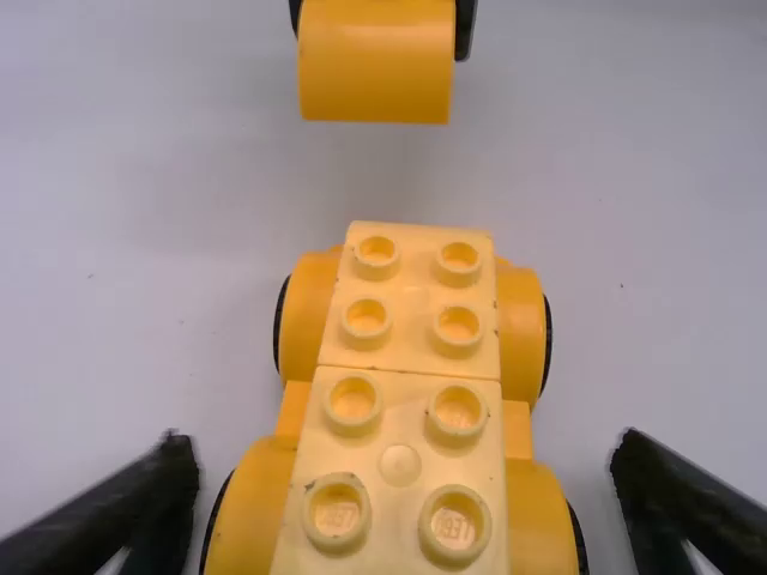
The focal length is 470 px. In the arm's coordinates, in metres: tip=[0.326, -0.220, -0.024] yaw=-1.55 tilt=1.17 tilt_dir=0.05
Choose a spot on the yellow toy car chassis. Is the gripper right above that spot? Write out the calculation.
Yellow toy car chassis: at (523, 515)
Going straight down, the gripper lands at: (396, 461)
Gap right in the picture ≈ 0.022 m
Gap up in the picture ≈ -0.014 m
Picture right, in the arm's axes = (cos(yaw), sin(yaw)) = (cos(-1.55), sin(-1.55)) = (0.021, -1.000)
Picture up, in the arm's axes = (-sin(yaw), cos(yaw)) = (1.000, 0.021)
Move = gap right × picture right + gap up × picture up = 0.022 × (0.021, -1.000) + (-0.014) × (1.000, 0.021) = (-0.014, -0.022) m
New position = tip + move = (0.326, -0.220) + (-0.014, -0.022) = (0.312, -0.242) m
Length of the move = √((-0.014)² + (-0.022)²) = 0.026 m
Lined up (within 0.02 m)? 0.026 ≥ 0.02, so no
